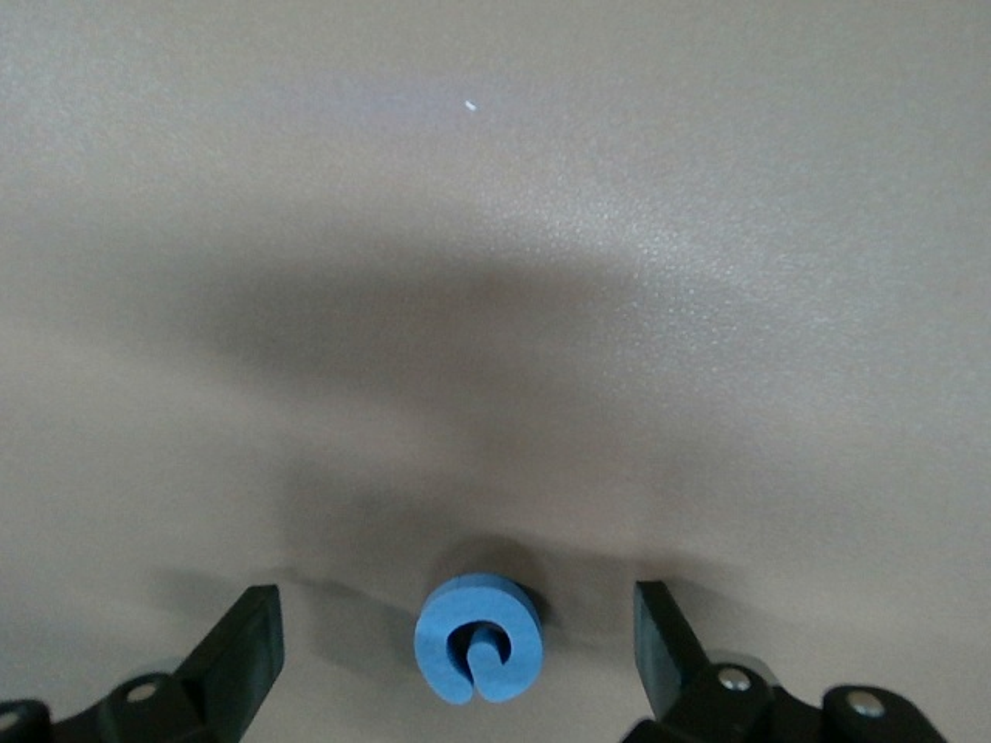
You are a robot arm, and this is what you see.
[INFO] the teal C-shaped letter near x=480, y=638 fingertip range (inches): 1.0
